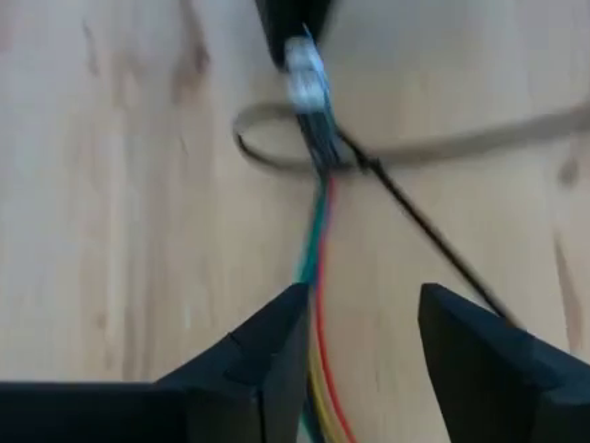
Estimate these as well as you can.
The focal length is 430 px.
(1) Which is nearer in depth, the surface at (189, 109) or the surface at (253, 431)?
[A] the surface at (189, 109) [B] the surface at (253, 431)
Solution: B
(2) Tell me how far into the scene the surface at (365, 372) sits, measured from the camera.
[A] 16.6 cm [B] 9.3 cm
Solution: A
(3) Less than 9 cm between the lens and the surface at (236, 344)?
[A] Yes [B] No
Solution: A
(4) Could you estimate how far the surface at (238, 117) is from the camera?
[A] 18.9 cm [B] 10.1 cm [C] 5.4 cm [D] 2.9 cm
Solution: A
